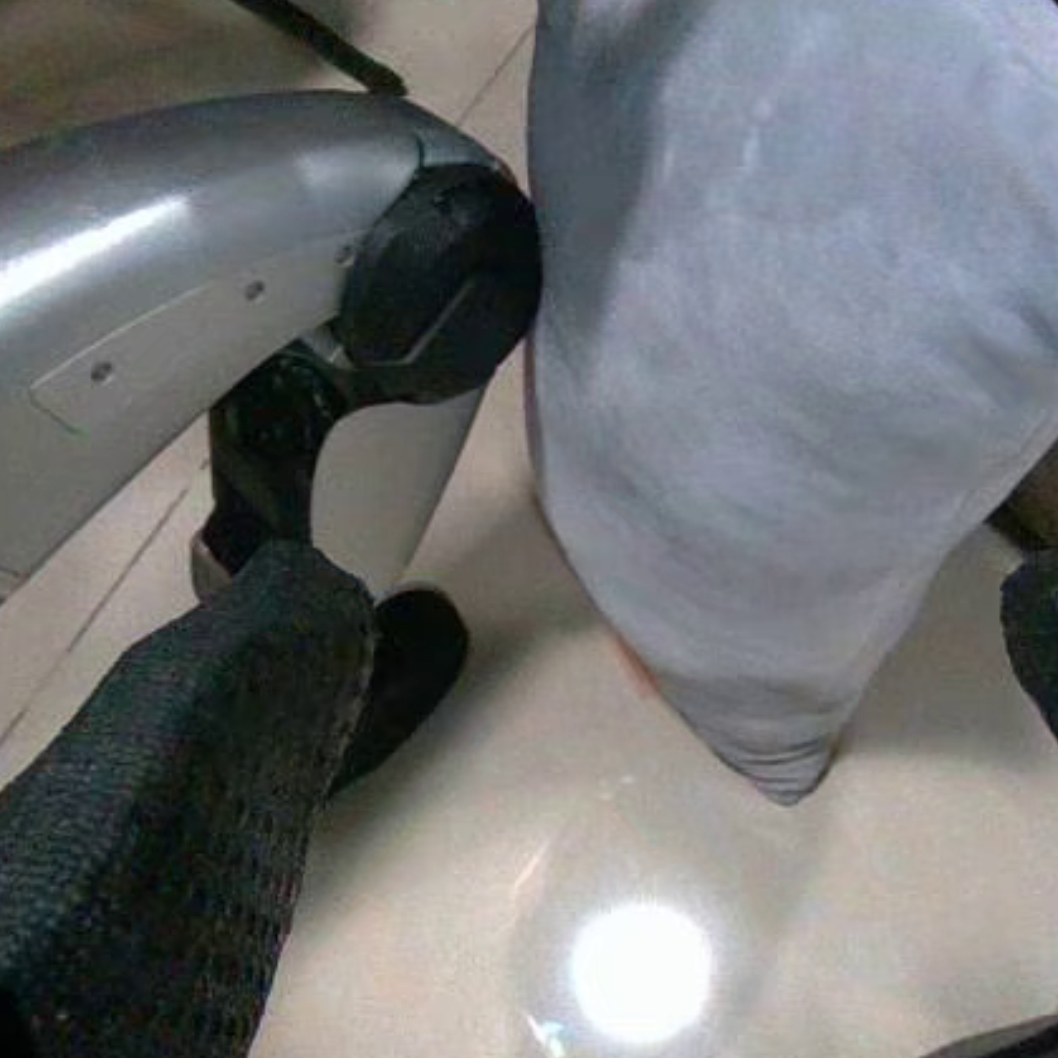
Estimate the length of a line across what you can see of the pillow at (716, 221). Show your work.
Actual span ≈ 18.7 cm
Opposite edges: (536, 65), (1015, 480)
Span in pixels = √((1015 - 536)² + (480 - 65)²) = 634 px
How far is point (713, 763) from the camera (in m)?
0.56
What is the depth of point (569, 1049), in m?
0.51
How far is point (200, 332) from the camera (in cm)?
27.9
